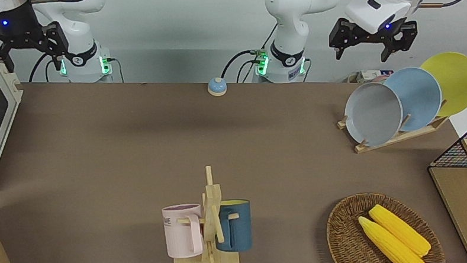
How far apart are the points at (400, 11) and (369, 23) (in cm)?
5.0
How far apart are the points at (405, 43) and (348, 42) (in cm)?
10.7
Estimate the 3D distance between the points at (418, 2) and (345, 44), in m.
0.159
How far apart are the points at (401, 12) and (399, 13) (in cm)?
0.2
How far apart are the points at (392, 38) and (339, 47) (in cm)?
9.9
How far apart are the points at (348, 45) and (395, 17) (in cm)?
14.4
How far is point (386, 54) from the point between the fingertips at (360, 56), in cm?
5.2
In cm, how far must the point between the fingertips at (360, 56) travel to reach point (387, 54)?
5.4
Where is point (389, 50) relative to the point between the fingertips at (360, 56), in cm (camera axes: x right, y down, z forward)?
4.0, -0.3, -4.2
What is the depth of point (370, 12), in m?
0.593
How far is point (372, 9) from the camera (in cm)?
59.2
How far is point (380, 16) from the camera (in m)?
0.587
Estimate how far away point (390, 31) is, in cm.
65.3
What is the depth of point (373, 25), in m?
0.590
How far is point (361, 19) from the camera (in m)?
0.598
